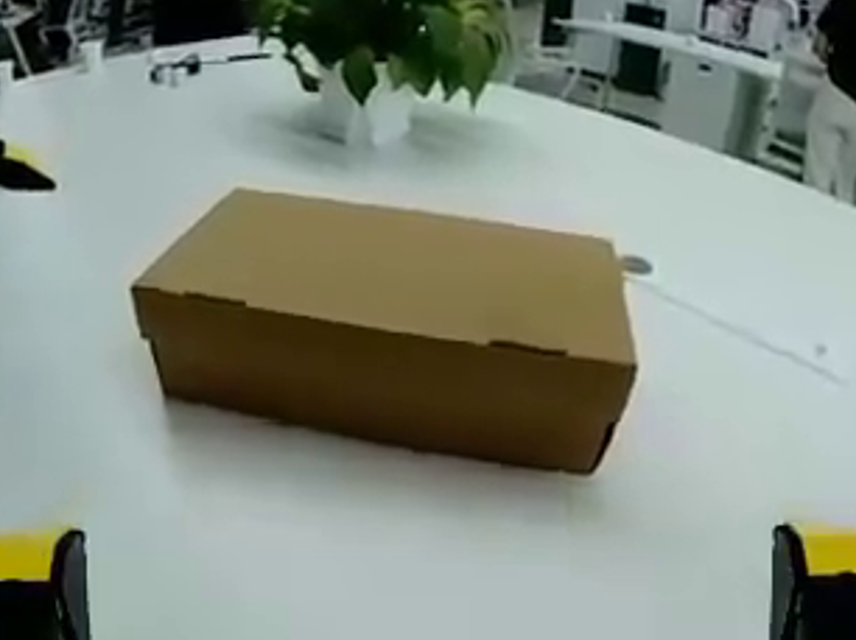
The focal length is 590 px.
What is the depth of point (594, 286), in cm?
36.0
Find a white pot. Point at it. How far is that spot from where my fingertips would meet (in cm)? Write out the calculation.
Where the fingertips would meet: pixel (477, 518), depth ~ 12.8 cm
White pot: pixel (379, 121), depth ~ 83.0 cm
Ahead = object depth - fingertip depth = 83.0 - 12.8 = 70.2 cm
Right of the fingertips ~ -8.2 cm
Down from the fingertips ~ -28.2 cm
Distance = sqrt(ahead**2 + right**2 + down**2) = sqrt(70.2**2 + (-8.2)**2 + (-28.2)**2) = 76.1 cm
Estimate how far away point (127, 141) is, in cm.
84.4
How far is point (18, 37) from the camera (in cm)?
402.6
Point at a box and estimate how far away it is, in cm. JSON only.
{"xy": [429, 331], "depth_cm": 30.9}
